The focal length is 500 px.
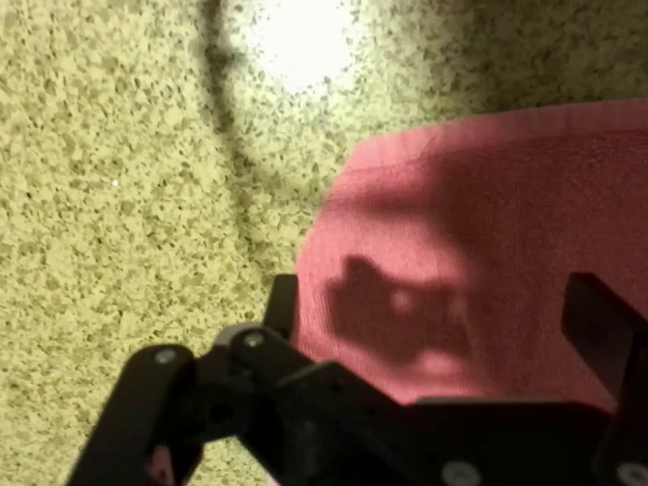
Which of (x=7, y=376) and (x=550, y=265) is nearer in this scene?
(x=550, y=265)

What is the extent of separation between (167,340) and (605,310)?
8.40 inches

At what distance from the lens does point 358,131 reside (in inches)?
8.92

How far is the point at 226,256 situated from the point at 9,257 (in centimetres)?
12.0

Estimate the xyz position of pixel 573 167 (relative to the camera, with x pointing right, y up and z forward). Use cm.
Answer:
(10.9, 3.3, 21.2)

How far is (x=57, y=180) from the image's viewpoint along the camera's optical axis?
256 millimetres

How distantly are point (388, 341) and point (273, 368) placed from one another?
15.2 cm

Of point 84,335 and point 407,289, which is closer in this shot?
point 407,289

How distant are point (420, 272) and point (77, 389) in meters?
0.205

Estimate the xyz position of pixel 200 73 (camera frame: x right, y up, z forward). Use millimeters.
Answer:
(-57, 78, 231)

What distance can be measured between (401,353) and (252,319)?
7.9 cm

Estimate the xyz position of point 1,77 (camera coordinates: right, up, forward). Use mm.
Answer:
(-156, 80, 247)

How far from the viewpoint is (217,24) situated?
0.737ft

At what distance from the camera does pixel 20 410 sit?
0.970 ft

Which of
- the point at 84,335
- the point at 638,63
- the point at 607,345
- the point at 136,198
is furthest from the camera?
the point at 84,335

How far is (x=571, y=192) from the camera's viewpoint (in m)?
0.215

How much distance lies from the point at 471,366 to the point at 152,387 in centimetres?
18.4

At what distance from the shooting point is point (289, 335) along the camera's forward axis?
5.02 inches

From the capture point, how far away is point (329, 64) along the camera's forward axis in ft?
0.726

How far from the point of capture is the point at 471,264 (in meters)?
0.230

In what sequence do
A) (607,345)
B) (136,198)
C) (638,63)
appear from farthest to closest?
(136,198), (638,63), (607,345)

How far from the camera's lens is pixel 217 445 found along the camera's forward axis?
0.924ft

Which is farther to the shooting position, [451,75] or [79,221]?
[79,221]
